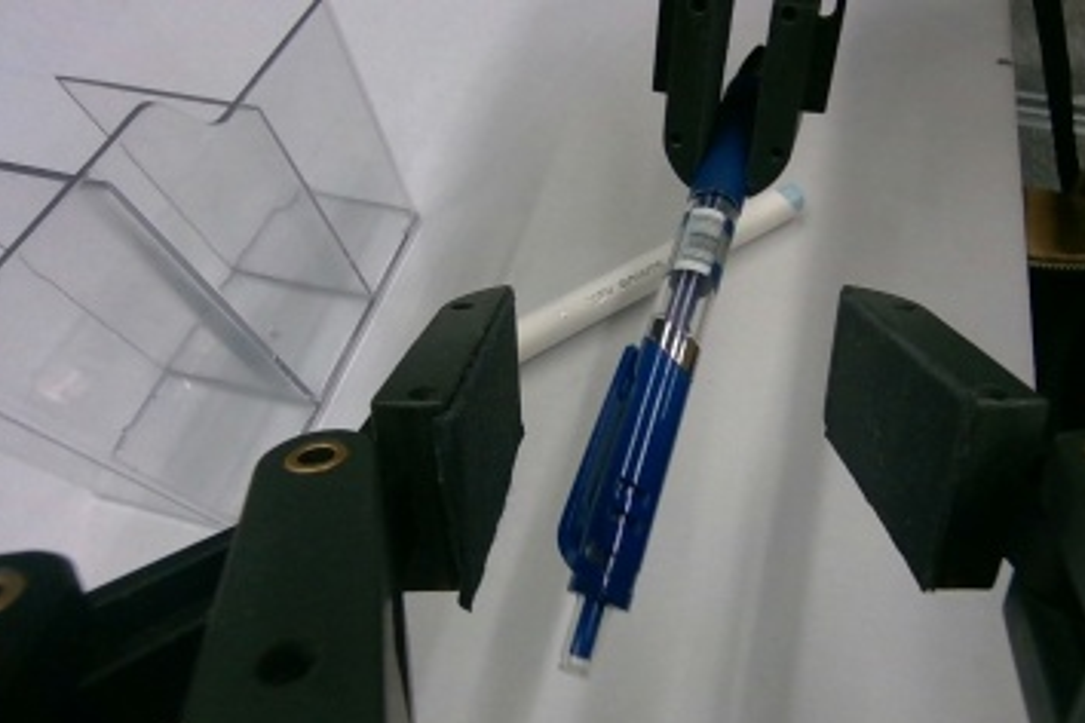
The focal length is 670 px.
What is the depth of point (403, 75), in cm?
28.9
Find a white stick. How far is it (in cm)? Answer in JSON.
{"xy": [617, 289], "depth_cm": 21.5}
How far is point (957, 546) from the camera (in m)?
0.08
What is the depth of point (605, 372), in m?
0.21
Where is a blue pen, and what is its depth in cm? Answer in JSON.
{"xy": [611, 503], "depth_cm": 10.3}
